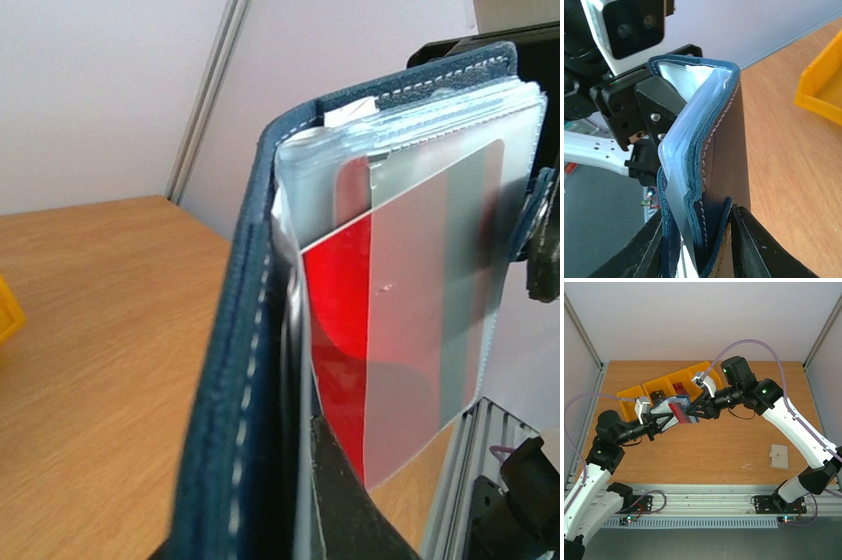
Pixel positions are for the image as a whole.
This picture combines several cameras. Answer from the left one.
[request] Point [75, 160] is how far from the camera? [centimeters] Digits only.
[reply] 72.5
[request] how far away is point [511, 65] from the camera in this shot
[centimeters] Digits only.
[reply] 10.6
[request] Guess how far point [75, 99] is from the lens. [centimeters] Digits only.
[reply] 66.2
[request] Let me check the distance from point [327, 165] to point [65, 318]. [centimeters] Digits only.
[reply] 53.5
[request] In this image, is point [65, 318] over 30 cm away from the camera? Reply YES or NO.
[reply] YES
